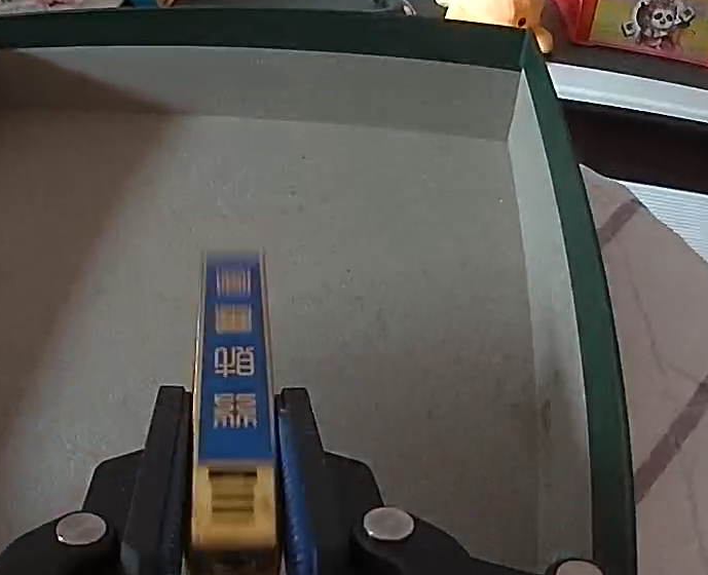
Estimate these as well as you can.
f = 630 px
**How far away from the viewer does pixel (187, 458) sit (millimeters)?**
approx. 93 millimeters

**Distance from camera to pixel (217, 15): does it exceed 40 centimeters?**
nope

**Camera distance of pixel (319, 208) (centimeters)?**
approx. 24 centimeters

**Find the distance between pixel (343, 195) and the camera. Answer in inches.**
approx. 10 inches

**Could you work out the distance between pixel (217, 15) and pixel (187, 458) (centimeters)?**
approx. 21 centimeters

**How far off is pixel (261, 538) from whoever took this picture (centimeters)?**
approx. 8 centimeters

